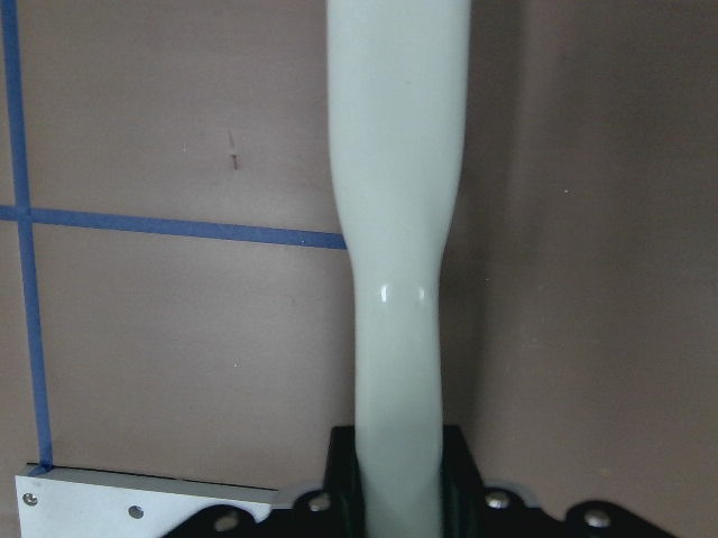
Roughly how far is the spot at pixel [640, 423] from the spot at pixel [14, 182] in the actual scene, in millimeters?

Around 445mm

How far off is the spot at pixel [14, 182] from whoever took this picture, in millimeters?

Around 336mm

Camera distance of the spot at pixel [502, 263], in millimeters?

Around 331mm

Give me the direct distance from the spot at pixel [264, 463] to the spot at pixel [167, 297]. Use millimeters.

Around 139mm

Tell me if the spot at pixel [167, 297] is nearer to the camera than 220mm. (yes/no)

No

